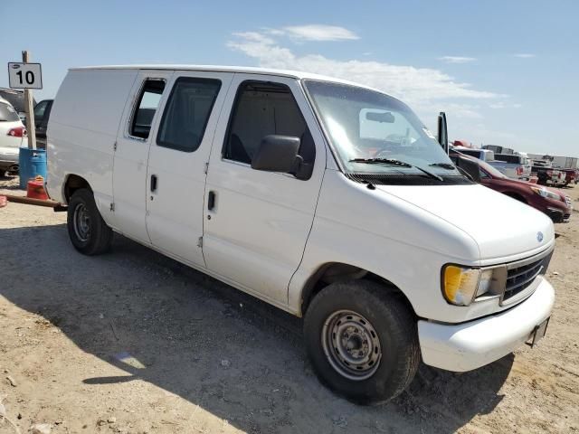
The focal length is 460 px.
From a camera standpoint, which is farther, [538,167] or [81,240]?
[538,167]

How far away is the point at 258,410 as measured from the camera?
3057 millimetres

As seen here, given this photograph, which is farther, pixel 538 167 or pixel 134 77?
pixel 538 167

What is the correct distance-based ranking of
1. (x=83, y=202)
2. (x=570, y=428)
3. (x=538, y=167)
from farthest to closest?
(x=538, y=167), (x=83, y=202), (x=570, y=428)

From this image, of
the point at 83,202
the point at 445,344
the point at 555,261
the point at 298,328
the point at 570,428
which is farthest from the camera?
the point at 555,261

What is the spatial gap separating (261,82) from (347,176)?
3.85 feet

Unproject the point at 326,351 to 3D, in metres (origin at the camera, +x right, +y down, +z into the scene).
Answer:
(0.26, 0.96, 3.28)

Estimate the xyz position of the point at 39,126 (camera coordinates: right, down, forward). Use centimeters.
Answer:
(-735, -267, 1346)

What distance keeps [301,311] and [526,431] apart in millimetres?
1733

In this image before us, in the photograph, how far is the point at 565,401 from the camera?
3.54 metres

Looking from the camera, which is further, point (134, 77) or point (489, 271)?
point (134, 77)

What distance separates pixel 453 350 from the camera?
267cm

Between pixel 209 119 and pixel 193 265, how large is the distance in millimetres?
1331

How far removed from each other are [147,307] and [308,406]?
2.00 m

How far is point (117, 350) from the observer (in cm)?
360

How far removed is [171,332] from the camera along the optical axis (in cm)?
397

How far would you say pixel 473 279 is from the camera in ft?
8.66

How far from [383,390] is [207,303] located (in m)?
2.17

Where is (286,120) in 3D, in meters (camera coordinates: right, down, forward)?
(-0.02, -0.75, 3.59)

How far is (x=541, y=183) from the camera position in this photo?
26344 mm

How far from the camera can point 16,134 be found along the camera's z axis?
9.83 meters

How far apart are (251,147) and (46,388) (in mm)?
2253

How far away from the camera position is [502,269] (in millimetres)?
2814
